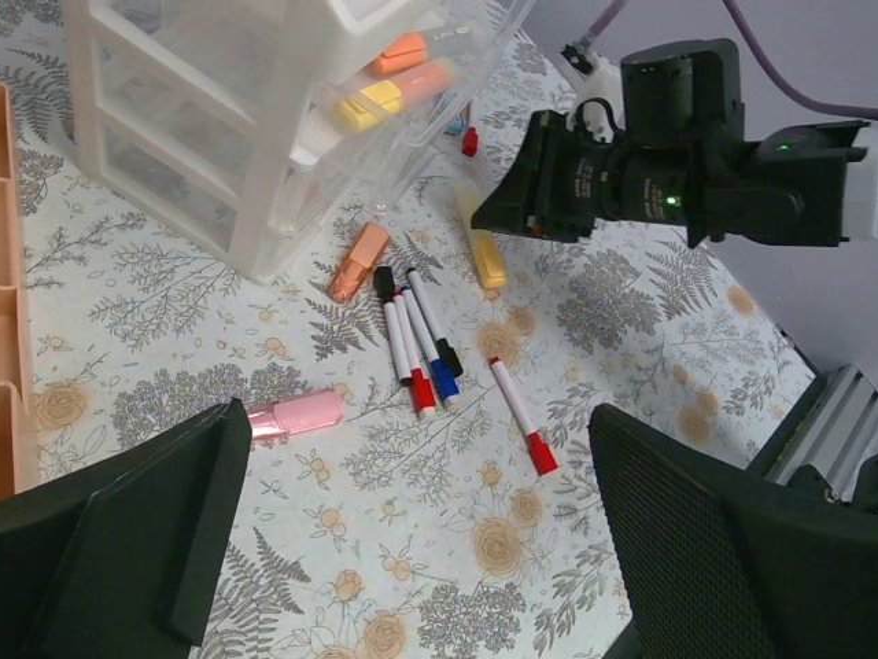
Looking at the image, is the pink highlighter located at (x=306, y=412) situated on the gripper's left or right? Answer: left
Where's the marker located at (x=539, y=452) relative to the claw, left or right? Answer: right
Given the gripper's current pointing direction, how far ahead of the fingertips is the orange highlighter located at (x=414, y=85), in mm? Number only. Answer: 296
